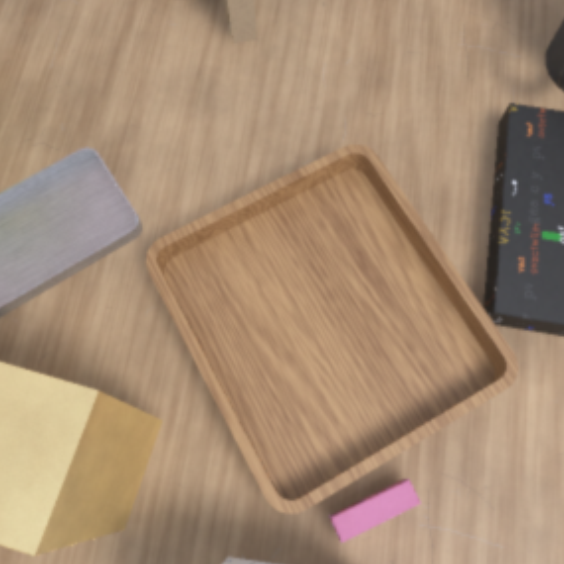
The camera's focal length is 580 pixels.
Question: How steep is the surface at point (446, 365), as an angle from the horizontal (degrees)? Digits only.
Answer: 0

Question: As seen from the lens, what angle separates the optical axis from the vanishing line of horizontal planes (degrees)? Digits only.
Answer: 71

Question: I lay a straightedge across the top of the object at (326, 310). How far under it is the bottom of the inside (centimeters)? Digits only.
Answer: 2

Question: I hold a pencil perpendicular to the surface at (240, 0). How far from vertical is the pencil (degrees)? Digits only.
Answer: 90

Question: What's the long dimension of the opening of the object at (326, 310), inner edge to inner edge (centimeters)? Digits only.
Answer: 18

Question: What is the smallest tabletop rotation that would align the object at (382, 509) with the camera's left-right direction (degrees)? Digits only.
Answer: 24

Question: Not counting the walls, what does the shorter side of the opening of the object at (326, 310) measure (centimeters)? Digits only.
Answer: 16

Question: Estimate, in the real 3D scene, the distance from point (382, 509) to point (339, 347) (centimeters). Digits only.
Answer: 10

